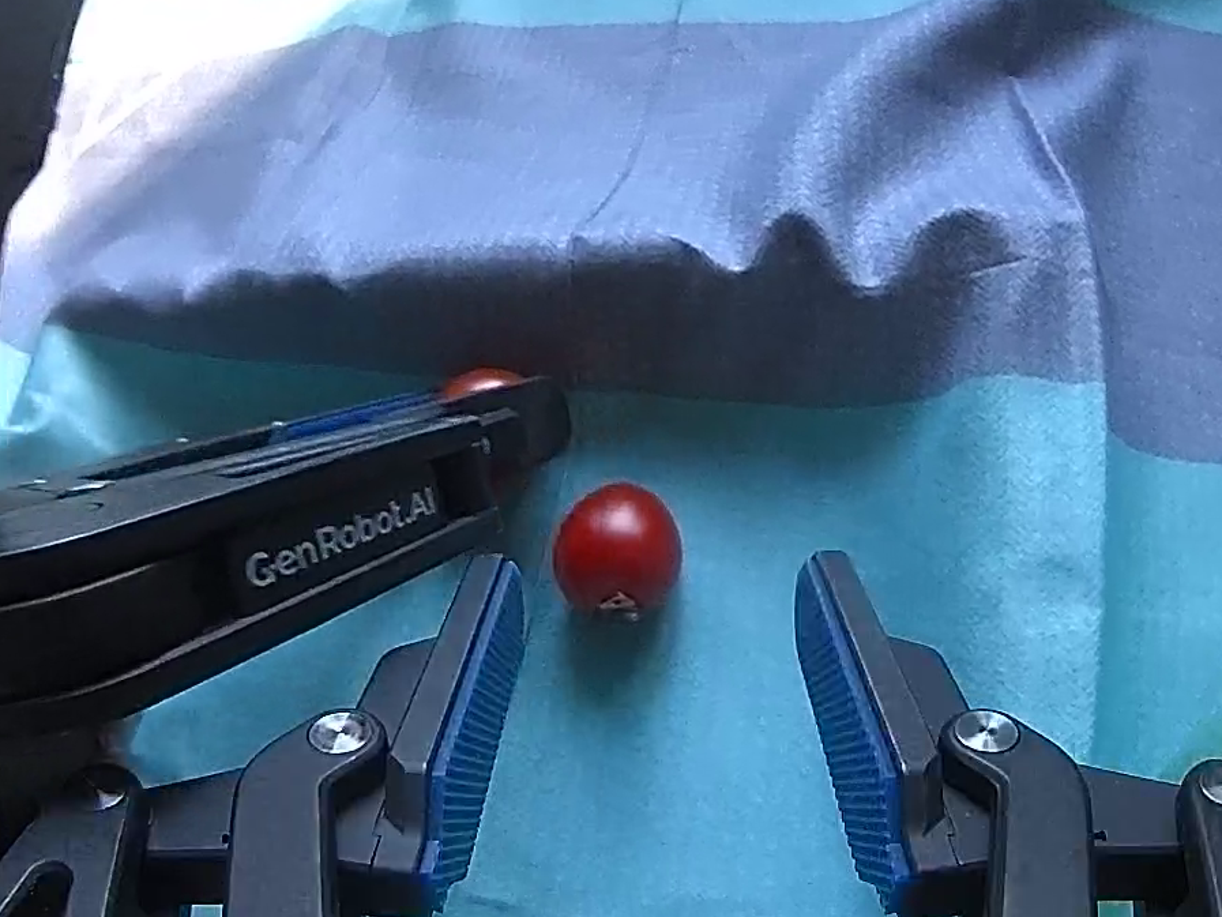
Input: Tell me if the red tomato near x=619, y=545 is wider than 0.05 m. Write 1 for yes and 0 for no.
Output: 0
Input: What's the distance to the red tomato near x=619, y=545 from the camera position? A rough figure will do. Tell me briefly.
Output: Around 0.17 m.
